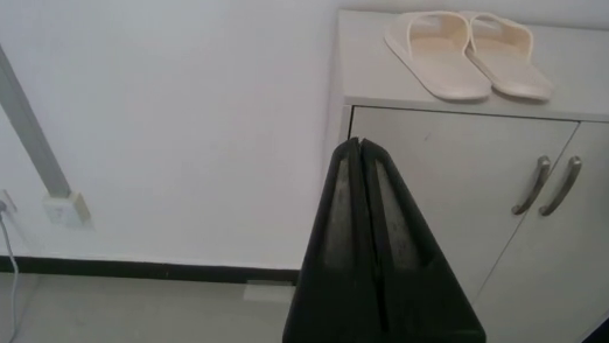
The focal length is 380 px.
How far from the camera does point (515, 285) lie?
0.468m

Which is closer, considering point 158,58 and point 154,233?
point 158,58

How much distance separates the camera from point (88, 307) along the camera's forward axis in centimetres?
77.9

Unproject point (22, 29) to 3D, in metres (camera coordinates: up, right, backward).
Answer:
(0.183, -0.361, -0.506)

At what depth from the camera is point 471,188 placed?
0.359m

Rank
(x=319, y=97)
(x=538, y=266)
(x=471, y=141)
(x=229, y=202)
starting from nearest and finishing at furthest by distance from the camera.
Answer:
(x=471, y=141), (x=538, y=266), (x=319, y=97), (x=229, y=202)

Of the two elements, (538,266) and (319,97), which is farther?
(319,97)

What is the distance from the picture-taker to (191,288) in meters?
0.814

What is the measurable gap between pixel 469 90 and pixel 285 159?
0.364m

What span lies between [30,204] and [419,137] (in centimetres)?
70.2

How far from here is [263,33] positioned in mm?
498

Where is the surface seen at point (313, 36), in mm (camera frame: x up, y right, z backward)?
(177, 12, -497)

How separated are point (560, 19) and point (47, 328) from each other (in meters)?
1.009

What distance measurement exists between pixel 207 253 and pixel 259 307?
0.511 ft

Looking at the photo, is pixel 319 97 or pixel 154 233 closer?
pixel 319 97

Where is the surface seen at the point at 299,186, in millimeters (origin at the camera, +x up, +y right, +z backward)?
(-24, -8, -654)

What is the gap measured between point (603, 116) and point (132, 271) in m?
0.823

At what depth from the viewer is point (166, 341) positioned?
743 millimetres

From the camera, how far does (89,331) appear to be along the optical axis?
0.750 metres

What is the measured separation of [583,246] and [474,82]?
26.5cm

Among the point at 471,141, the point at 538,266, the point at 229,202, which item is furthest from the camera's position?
the point at 229,202

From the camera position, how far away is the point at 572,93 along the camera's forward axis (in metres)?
0.333

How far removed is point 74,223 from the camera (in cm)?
70.6
